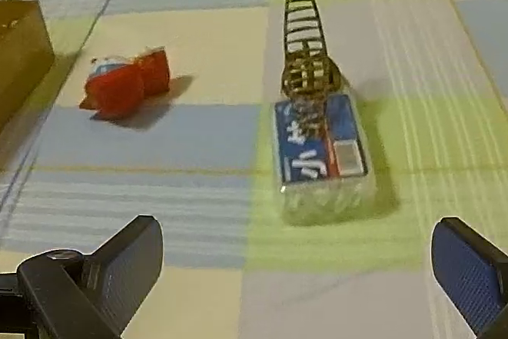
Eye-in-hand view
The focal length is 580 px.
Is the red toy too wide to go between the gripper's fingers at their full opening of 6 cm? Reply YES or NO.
NO

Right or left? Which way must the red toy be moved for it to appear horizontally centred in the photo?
right

